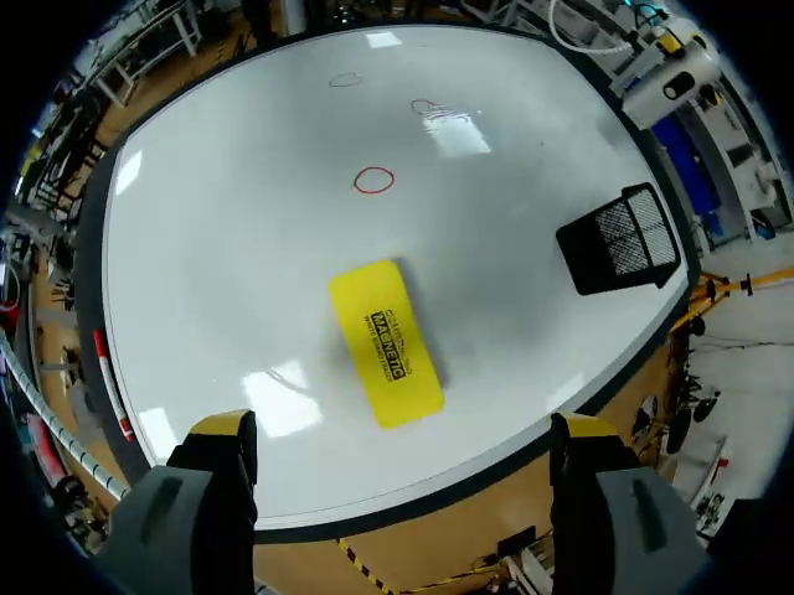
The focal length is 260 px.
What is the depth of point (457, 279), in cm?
20.6
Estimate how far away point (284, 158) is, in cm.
19.9
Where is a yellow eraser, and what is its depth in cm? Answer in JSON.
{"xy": [370, 300], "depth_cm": 17.1}
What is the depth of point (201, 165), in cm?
18.7
